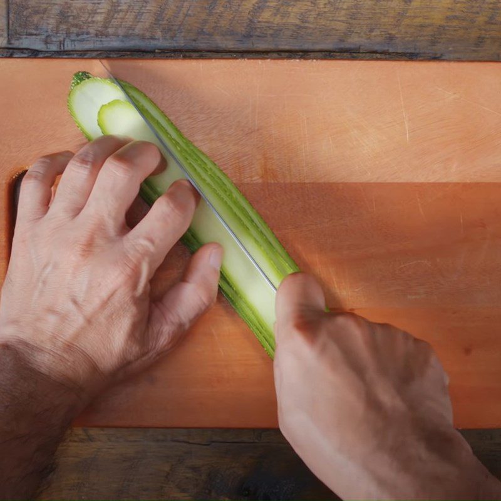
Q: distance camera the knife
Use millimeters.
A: roughly 533 mm
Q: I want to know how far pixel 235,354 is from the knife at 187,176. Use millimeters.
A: roughly 122 mm
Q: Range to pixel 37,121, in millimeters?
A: roughly 560 mm
